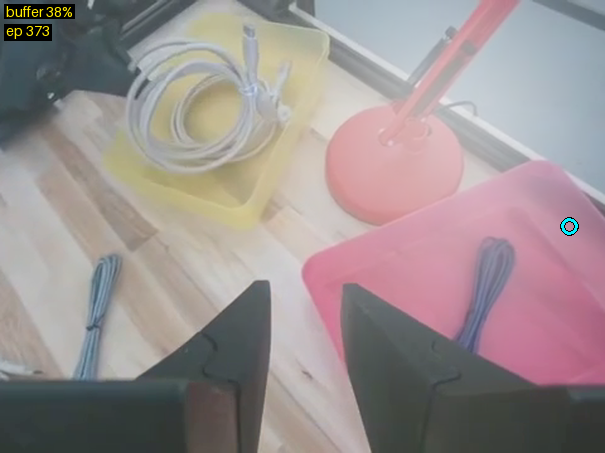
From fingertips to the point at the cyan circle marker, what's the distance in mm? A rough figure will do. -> 389mm.
